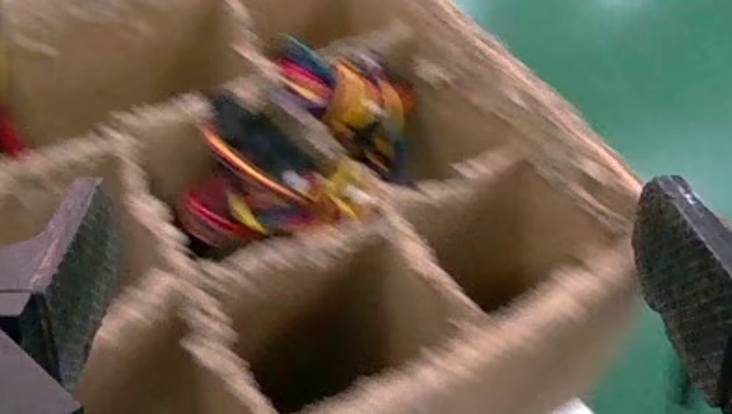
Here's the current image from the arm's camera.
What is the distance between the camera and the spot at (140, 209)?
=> 33.2 centimeters
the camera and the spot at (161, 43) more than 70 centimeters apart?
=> no
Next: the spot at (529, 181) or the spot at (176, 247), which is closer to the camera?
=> the spot at (176, 247)
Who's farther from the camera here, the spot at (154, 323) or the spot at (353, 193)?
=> the spot at (353, 193)
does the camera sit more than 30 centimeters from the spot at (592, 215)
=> yes
